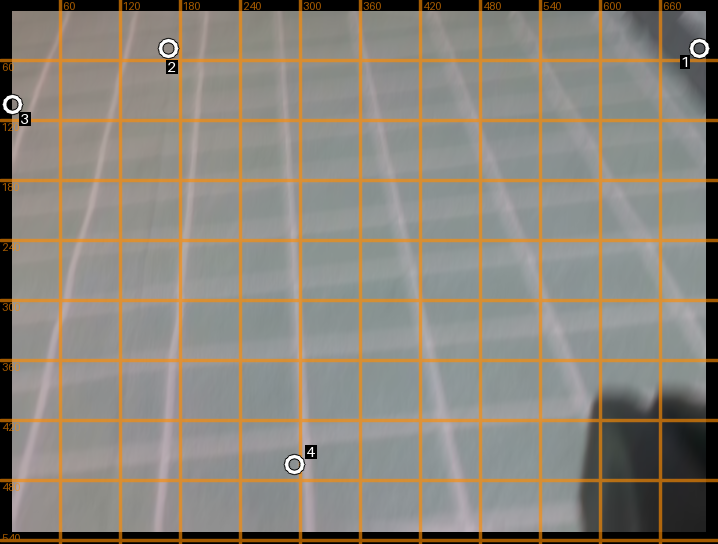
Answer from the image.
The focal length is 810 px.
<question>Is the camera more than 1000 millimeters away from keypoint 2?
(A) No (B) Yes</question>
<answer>A</answer>
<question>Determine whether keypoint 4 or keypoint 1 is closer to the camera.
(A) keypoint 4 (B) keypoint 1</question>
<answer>A</answer>
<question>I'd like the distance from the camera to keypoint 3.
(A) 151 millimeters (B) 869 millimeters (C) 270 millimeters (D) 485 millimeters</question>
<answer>D</answer>
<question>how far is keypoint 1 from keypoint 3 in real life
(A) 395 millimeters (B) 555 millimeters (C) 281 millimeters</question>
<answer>A</answer>
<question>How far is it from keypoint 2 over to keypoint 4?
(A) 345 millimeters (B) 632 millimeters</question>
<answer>A</answer>
